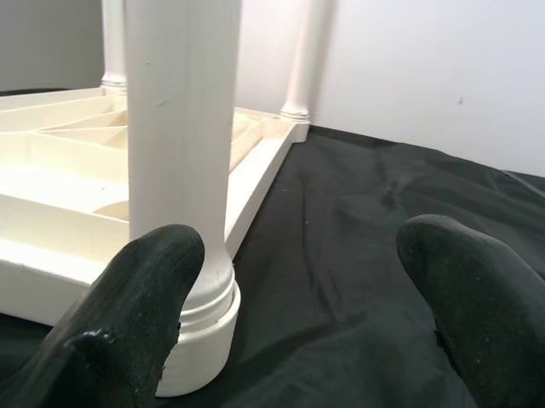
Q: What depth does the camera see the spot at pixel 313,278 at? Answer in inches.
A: ~9.8 inches
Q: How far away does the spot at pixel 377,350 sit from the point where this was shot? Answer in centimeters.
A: ~19.5 centimeters
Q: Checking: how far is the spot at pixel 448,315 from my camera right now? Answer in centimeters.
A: ~7.8 centimeters
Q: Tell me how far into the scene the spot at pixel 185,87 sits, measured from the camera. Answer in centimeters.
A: ~11.4 centimeters
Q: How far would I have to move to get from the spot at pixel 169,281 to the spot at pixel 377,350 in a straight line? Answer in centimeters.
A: ~16.0 centimeters
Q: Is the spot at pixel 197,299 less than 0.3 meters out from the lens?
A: yes
